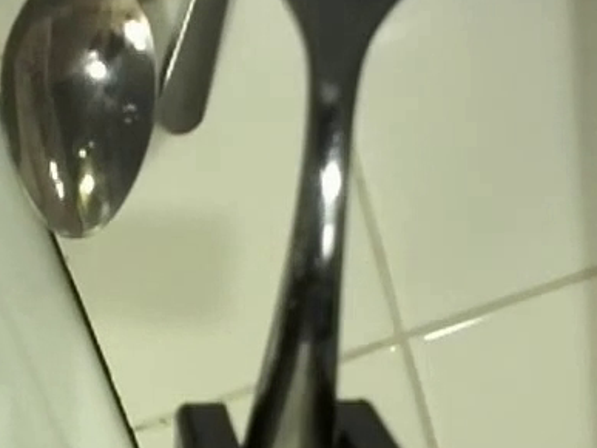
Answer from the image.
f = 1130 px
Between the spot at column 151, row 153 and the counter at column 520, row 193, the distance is ten centimetres.
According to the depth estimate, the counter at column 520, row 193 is thirty-two centimetres from the camera.
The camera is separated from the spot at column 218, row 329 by thirty-one centimetres.
